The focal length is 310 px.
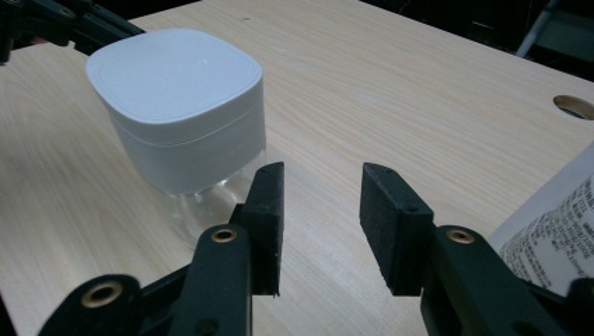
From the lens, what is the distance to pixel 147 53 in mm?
161

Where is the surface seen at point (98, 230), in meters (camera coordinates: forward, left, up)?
(0.217, 0.141, -0.045)

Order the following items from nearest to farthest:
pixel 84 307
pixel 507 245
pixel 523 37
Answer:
pixel 84 307
pixel 507 245
pixel 523 37

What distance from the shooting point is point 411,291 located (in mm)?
79

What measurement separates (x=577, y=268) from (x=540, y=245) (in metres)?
0.017

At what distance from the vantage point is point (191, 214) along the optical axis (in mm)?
229

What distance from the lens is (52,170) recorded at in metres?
0.251

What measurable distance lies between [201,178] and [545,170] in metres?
0.308

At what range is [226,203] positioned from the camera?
0.238m

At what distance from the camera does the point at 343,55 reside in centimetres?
41.0

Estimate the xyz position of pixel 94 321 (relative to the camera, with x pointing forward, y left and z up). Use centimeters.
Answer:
(5.4, 3.6, -2.7)

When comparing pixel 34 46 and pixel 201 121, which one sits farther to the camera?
pixel 34 46

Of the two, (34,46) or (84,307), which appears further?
(34,46)

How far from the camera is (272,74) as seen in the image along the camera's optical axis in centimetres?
36.8

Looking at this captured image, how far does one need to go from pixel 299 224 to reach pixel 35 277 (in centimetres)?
17.4

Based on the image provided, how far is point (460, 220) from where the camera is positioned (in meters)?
0.238

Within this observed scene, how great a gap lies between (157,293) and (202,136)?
0.272ft
